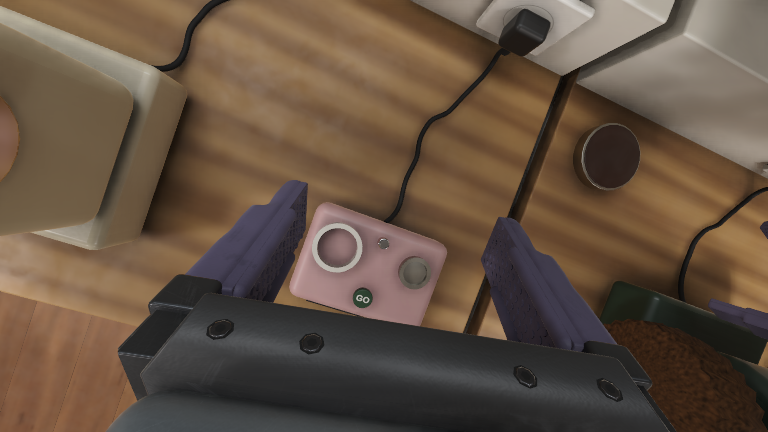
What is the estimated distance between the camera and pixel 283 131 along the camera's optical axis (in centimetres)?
35.1

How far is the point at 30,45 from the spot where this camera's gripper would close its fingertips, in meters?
0.234

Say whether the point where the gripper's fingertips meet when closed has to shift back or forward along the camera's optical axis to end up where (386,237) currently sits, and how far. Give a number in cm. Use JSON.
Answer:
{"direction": "forward", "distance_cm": 17.6}

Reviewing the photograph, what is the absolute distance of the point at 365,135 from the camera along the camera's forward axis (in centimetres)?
36.5

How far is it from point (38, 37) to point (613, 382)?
1.410 ft

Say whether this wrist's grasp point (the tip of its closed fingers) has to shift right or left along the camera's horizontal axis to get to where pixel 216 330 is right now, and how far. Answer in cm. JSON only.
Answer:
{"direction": "left", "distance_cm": 4.0}

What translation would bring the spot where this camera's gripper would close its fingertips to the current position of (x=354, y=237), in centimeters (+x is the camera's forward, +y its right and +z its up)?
(17.1, -4.0, -2.0)

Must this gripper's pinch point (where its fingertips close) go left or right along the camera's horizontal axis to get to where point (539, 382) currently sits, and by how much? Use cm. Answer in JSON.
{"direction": "right", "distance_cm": 2.3}

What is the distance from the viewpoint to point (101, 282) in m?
0.337

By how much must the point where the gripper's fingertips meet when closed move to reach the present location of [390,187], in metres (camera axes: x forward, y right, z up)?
(0.222, 0.000, 0.040)

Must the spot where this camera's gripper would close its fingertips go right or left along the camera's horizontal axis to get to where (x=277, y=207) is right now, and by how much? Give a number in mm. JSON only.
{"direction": "left", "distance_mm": 50}

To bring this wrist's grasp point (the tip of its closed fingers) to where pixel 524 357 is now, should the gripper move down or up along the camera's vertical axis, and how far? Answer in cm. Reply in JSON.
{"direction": "down", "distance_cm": 2.7}

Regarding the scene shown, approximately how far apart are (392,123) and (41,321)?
5.100ft

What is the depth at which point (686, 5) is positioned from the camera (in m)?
0.278

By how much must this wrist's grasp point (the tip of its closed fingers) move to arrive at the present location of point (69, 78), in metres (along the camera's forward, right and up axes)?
(0.040, -0.213, 0.093)

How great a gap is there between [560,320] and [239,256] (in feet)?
0.326

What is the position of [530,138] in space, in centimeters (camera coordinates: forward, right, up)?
(39.7, 19.5, 10.3)

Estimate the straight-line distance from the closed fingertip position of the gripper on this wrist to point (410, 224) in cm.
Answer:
23.2

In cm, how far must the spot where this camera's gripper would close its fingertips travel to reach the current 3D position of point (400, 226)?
22.9

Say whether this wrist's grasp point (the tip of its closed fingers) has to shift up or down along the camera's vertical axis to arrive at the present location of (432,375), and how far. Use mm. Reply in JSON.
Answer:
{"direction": "down", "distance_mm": 27}
